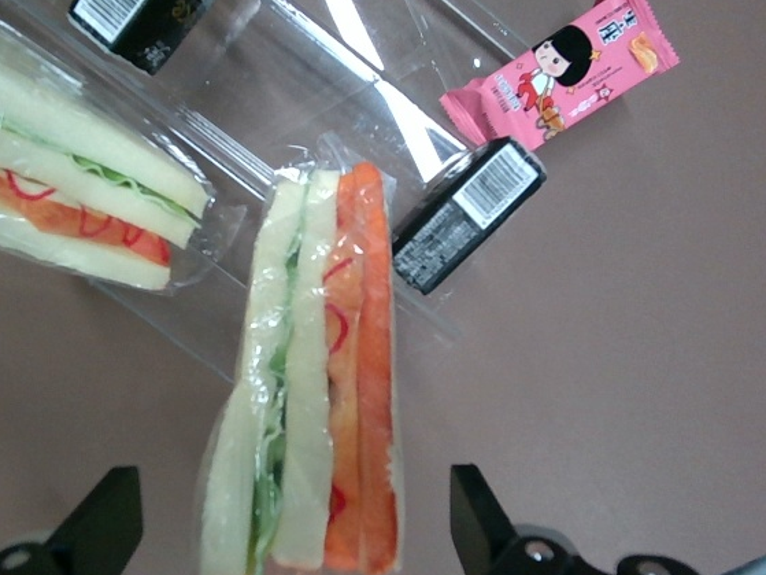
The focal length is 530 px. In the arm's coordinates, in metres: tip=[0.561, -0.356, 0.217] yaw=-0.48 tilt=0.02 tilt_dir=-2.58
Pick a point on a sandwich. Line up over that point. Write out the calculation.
Sandwich: at (307, 391)
Where the gripper would land: (300, 470)
Gap right in the picture ≈ 0.002 m
Gap up in the picture ≈ 0.024 m
Picture right, in the arm's axes = (cos(yaw), sin(yaw)) = (cos(-0.48), sin(-0.48)) = (0.887, -0.462)
Picture up, in the arm's axes = (-sin(yaw), cos(yaw)) = (0.462, 0.887)
Move = gap right × picture right + gap up × picture up = 0.002 × (0.887, -0.462) + 0.024 × (0.462, 0.887) = (0.013, 0.020) m
Goal = tip + move = (0.561, -0.356) + (0.013, 0.020) = (0.574, -0.336) m
Distance to move = √(0.013² + 0.020²) = 0.024 m
Lined up before moving (within 0.02 m)? 0.024 ≥ 0.02, so no
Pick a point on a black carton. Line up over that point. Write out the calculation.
Black carton: at (467, 214)
Where the gripper would land: (300, 470)
Gap right in the picture ≈ 0.067 m
Gap up in the picture ≈ 0.072 m
Picture right, in the arm's axes = (cos(yaw), sin(yaw)) = (cos(-0.48), sin(-0.48)) = (0.887, -0.462)
Picture up, in the arm's axes = (-sin(yaw), cos(yaw)) = (0.462, 0.887)
Move = gap right × picture right + gap up × picture up = 0.067 × (0.887, -0.462) + 0.072 × (0.462, 0.887) = (0.093, 0.033) m
Goal = tip + move = (0.561, -0.356) + (0.093, 0.033) = (0.654, -0.323) m
Distance to move = √(0.093² + 0.033²) = 0.099 m
Lined up before moving (within 0.02 m)? 0.099 ≥ 0.02, so no
